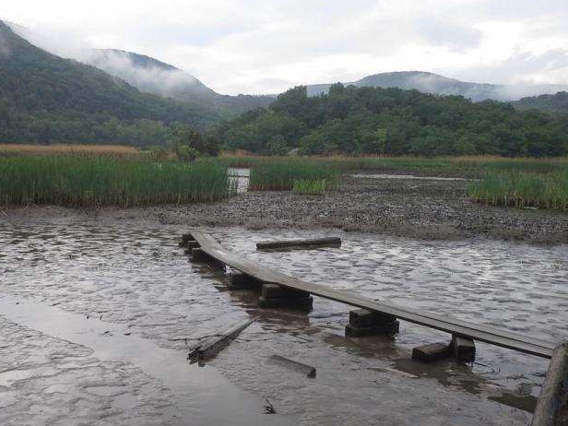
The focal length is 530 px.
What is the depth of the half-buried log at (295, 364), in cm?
397.9
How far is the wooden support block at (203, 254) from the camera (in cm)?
796.5
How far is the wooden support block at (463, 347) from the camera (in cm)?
420.7
